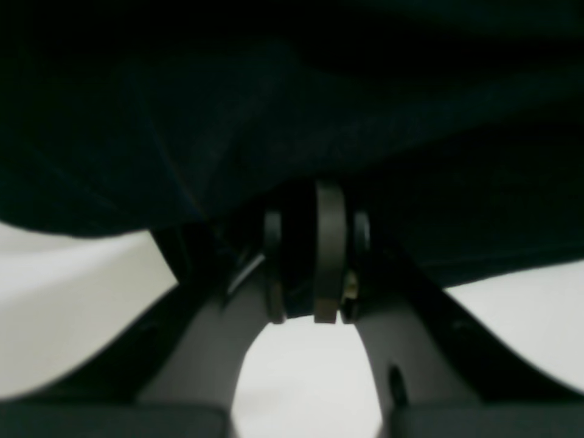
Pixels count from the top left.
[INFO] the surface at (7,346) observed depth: 0.151 meters
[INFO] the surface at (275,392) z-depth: 0.143 meters
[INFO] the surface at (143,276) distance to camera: 0.136 meters
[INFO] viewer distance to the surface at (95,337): 0.145 meters
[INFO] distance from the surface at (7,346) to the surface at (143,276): 0.075 meters
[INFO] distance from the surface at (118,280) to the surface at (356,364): 0.103 meters
